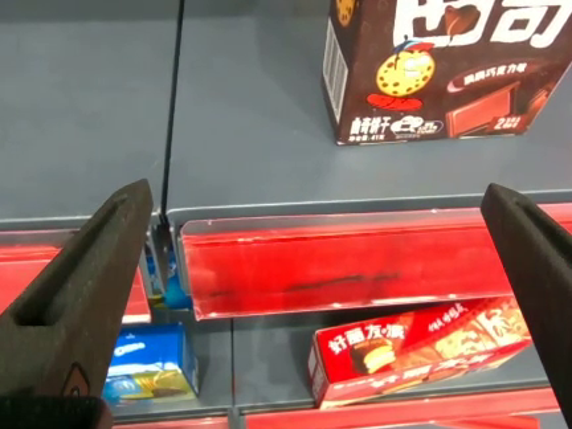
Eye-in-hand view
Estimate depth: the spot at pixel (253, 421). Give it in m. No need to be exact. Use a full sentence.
The spot at pixel (253, 421) is at a depth of 0.49 m.
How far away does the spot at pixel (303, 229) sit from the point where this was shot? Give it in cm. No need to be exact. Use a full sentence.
The range from the camera to the spot at pixel (303, 229) is 17 cm.
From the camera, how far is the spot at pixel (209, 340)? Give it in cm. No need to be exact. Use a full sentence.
The distance from the camera to the spot at pixel (209, 340) is 53 cm.
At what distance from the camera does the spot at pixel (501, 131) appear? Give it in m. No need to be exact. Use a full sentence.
The distance from the camera to the spot at pixel (501, 131) is 0.19 m.
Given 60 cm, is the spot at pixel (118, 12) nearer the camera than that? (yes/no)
yes
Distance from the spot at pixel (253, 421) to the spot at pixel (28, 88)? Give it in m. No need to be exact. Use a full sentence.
A straight line from the spot at pixel (28, 88) to the spot at pixel (253, 421) would be 0.42 m long.
